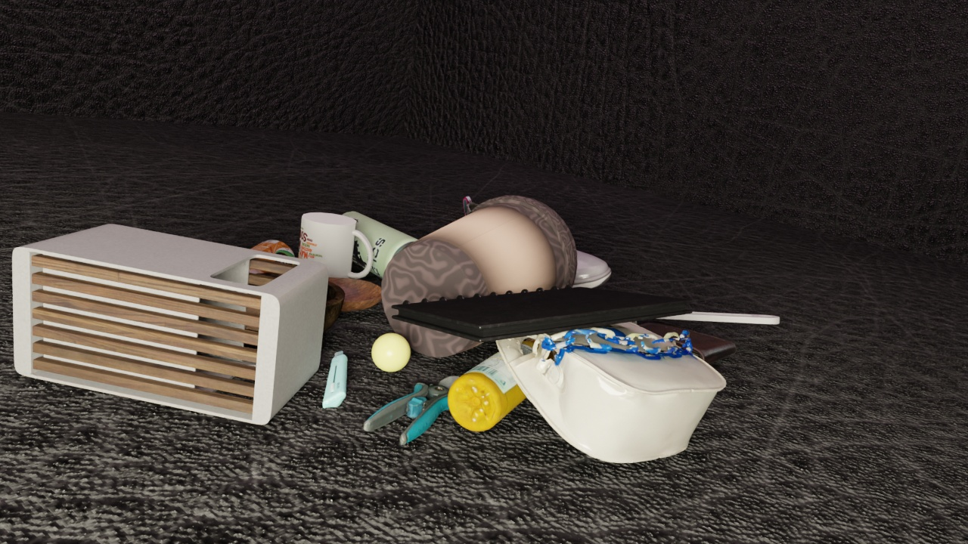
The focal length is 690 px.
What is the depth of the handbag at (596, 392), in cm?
66.4
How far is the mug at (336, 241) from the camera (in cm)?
97.8
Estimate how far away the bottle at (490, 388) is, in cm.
69.3
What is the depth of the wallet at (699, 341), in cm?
93.0
